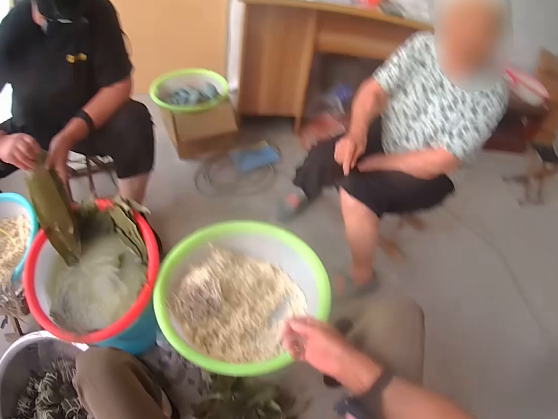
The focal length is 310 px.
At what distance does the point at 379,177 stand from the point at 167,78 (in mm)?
1177

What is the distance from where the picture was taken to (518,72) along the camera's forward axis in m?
1.27

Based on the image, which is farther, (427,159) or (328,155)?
(328,155)

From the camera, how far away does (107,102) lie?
0.75m

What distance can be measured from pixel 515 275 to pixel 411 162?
0.96 metres

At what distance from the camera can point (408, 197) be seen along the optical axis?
2.840ft

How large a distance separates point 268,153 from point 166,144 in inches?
19.30

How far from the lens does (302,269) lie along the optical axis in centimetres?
70.6

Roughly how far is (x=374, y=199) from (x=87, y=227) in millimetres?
804

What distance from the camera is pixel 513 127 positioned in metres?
2.00

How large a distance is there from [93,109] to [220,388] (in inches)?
34.19

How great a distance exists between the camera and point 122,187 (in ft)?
3.06

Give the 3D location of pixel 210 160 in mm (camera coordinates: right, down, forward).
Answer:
(-308, -218, 1368)

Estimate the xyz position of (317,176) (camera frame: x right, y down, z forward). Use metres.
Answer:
(0.121, -0.101, 0.963)

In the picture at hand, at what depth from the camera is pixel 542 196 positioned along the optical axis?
5.001ft

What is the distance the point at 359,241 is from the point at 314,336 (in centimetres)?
46.4

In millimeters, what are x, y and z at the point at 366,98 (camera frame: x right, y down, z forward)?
(262, -332, 871)

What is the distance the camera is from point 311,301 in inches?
27.57

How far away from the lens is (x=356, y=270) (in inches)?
37.70
